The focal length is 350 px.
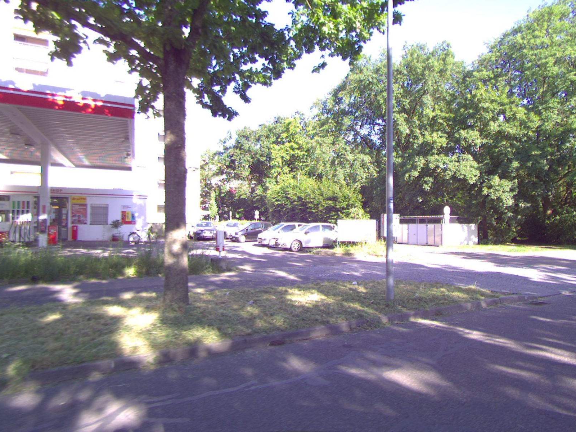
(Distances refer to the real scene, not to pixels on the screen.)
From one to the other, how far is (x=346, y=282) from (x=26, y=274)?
7.96 meters

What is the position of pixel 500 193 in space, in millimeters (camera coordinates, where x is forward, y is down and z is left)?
(23277, -1456, -14253)

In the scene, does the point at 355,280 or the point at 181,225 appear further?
the point at 355,280

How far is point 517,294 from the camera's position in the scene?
321 inches

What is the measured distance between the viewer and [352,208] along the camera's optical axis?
61.9 feet

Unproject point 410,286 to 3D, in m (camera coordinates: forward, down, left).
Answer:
(8.04, 1.56, -2.83)

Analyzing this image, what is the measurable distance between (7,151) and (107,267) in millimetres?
15088

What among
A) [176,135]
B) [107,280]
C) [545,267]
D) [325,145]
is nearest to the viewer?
[176,135]

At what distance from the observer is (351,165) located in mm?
36171

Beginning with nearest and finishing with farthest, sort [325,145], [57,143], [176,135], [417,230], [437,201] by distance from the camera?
[176,135] → [57,143] → [417,230] → [437,201] → [325,145]

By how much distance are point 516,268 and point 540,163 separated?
14.2 meters

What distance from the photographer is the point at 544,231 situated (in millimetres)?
32770

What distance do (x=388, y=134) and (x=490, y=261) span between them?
10022mm

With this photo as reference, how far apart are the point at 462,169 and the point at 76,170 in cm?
3785

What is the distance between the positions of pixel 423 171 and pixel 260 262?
19.1 m

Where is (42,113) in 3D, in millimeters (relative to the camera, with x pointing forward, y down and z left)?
(12777, -3439, 8589)

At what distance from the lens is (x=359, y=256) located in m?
15.4

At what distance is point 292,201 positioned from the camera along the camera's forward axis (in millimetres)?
24006

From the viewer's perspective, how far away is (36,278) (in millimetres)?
8918

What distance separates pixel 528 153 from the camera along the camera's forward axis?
937 inches

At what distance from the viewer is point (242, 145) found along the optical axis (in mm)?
61596

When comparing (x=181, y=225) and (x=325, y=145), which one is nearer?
(x=181, y=225)

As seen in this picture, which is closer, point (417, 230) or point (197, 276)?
point (197, 276)
